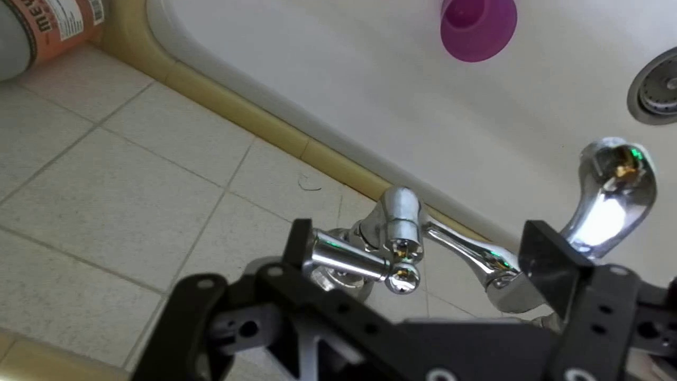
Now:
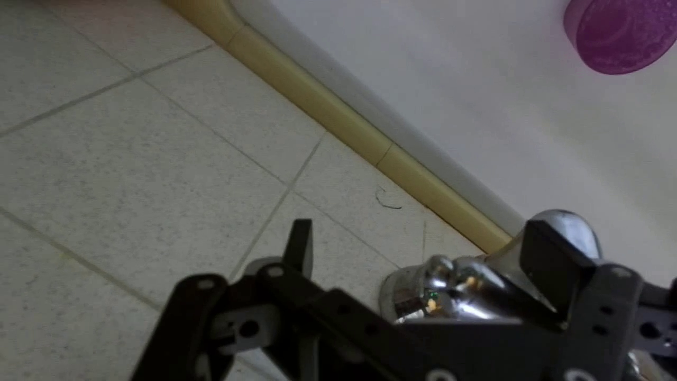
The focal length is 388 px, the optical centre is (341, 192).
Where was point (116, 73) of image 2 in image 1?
[82, 127]
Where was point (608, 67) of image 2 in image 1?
[469, 57]
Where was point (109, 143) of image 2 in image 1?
[88, 181]
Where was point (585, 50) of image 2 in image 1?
[449, 43]
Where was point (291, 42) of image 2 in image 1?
[216, 69]
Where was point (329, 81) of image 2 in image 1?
[252, 97]
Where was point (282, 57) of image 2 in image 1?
[211, 83]
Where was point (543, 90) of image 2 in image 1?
[438, 72]
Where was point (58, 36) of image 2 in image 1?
[35, 107]
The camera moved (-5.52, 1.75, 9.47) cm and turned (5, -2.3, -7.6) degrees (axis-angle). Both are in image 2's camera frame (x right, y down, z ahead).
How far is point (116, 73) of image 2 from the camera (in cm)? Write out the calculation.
Match in image 1: (82, 127)
Lens distortion: small
Corrected for the turn = (82, 127) rotated by (-5, 2.3, 7.6) degrees = (115, 131)
Shift in y = 131 − 73 = 58 px
Pixels from centre = 131 − 192 = -61 px
Depth = (focal length × move down − pixels from centre × move ahead) / shift = (388 × 1.75 − (-61) × 9.47) / 58 = (679 − (-577.67)) / 58 = 1256.67 / 58 = 21.7 cm
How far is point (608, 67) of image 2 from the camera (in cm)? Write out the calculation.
Match in image 1: (469, 57)
Lens distortion: small
Corrected for the turn = (469, 57) rotated by (-5, 2.3, 7.6) degrees = (498, 111)
Shift in x = 498 − 608 = -110 px
Pixels from centre = 498 − 341 = 157 px
Depth = (focal length × move right − pixels from centre × move ahead) / shift = (388 × (-5.52) − 157 × 9.47) / (-110) = (-2141.76 − 1486.79) / (-110) = -3628.55 / (-110) = 33.0 cm
